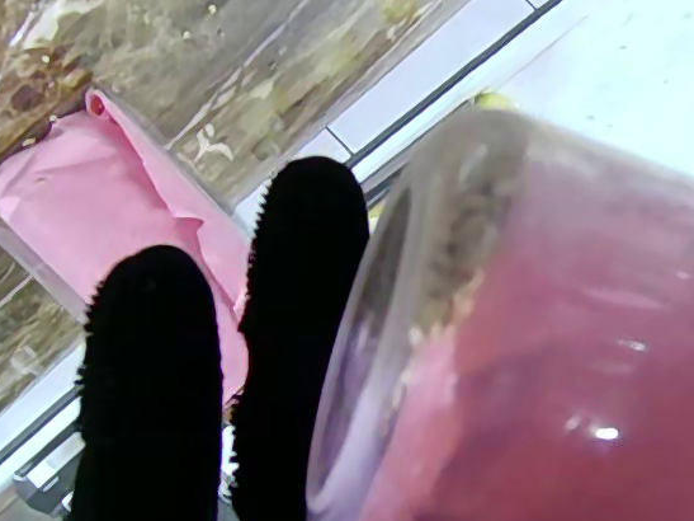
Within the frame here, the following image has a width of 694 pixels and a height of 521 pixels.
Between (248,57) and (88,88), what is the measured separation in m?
0.092

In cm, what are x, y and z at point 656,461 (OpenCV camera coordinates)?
(3.4, 2.2, 7.0)

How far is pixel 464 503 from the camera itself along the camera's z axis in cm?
7.2

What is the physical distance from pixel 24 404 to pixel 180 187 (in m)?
0.414

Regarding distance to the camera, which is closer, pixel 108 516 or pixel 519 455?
pixel 519 455

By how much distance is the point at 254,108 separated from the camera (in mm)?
381

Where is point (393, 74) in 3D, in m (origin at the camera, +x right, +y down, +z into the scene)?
(0.046, -0.167, 0.648)

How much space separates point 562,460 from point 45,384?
56.6 centimetres

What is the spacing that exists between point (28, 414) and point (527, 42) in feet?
1.749

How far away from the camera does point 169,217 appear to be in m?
0.233

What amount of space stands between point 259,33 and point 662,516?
0.275m

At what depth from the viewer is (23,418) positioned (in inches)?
22.85

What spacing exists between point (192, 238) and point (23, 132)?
0.060 meters

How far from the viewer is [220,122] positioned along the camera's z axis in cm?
36.1

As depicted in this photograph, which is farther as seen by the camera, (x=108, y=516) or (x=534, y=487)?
(x=108, y=516)

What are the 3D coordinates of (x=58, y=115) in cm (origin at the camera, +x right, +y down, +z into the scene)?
(-8.9, -4.5, 24.6)

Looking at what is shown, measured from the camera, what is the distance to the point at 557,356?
0.229 ft

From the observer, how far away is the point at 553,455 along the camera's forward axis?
0.228ft

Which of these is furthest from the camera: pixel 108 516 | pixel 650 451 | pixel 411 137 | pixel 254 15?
pixel 411 137

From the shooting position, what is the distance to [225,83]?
0.324 meters

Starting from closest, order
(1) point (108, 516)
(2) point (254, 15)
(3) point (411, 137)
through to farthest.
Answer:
(1) point (108, 516), (2) point (254, 15), (3) point (411, 137)

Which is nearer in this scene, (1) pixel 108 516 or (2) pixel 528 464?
(2) pixel 528 464

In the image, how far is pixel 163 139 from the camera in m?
0.326
